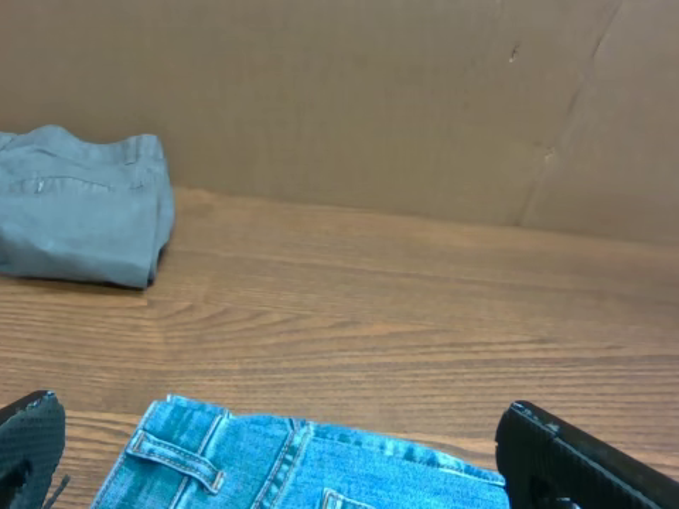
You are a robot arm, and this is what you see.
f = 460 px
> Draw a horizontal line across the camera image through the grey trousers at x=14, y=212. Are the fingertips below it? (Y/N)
Y.
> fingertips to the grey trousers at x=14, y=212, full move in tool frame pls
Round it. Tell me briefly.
Go 23cm to the left, 7cm down and 30cm forward.
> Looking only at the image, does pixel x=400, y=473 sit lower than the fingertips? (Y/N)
Y.
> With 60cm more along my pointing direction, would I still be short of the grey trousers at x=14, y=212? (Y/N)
N.
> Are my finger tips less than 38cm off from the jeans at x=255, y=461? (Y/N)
Y.
